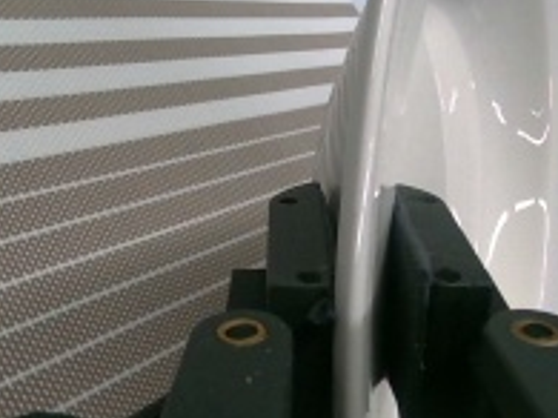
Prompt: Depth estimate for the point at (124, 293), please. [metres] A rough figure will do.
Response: 0.20m.

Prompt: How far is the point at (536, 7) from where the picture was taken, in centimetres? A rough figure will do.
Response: 19cm.

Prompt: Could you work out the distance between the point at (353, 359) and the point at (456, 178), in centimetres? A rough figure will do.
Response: 12cm.

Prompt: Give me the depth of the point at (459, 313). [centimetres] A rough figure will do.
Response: 8cm.

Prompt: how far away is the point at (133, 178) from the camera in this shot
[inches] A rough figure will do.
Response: 9in.

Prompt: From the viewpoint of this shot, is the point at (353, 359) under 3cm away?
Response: No.

